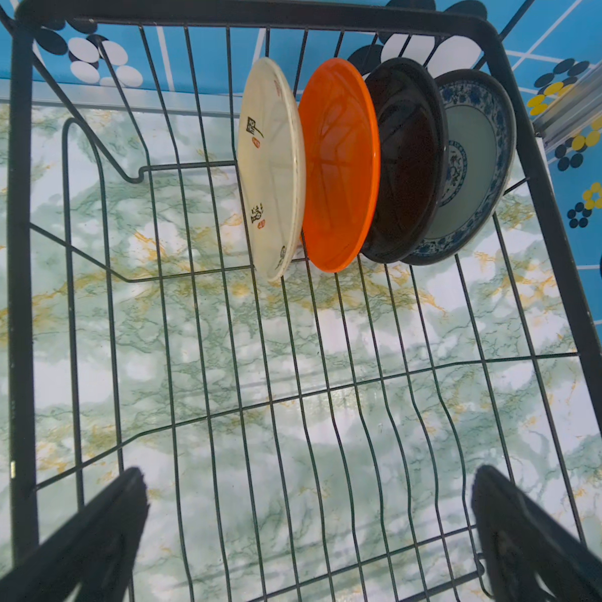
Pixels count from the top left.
Prompt: Taking the black plate @ [413, 130] as the reference point, is the cream plate @ [266, 184] to the right or to the left in the picture?
Response: left

Prompt: With respect to the blue-patterned plate @ [477, 103], what is the relative position of the black plate @ [413, 130] along the camera's left/right, up/down and forward/back axes?
Response: left 50 millimetres; down 21 millimetres; back 3 millimetres

Prompt: From the viewpoint of the camera, is the blue-patterned plate @ [477, 103] to the right or left of the orange plate @ [336, 111]?
Response: right

Prompt: Should the gripper move up or down in the image if it needs to get away from the cream plate @ [266, 184]?
Response: down

